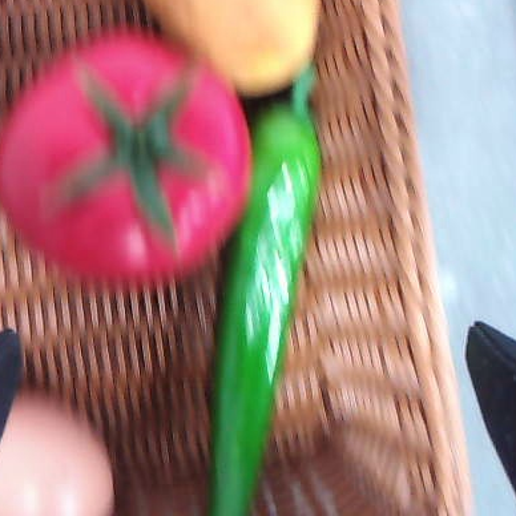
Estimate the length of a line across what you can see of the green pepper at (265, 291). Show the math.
True span ≈ 2.8 cm
Edges: (224, 284), (296, 297)
Span in the image = √((296 - 224)² + (297 - 284)²) = 73 px
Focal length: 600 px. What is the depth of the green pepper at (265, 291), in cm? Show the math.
Depth = focal length · true span / span in the image = 600 · 2.8 / 73 = 23.0 cm
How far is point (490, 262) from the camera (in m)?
0.27
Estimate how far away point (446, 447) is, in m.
0.20
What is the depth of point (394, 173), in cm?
20.5
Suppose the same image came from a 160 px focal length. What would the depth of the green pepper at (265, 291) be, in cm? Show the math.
Depth = focal length · true span / span in the image = 160 · 2.8 / 73 = 6.1 cm
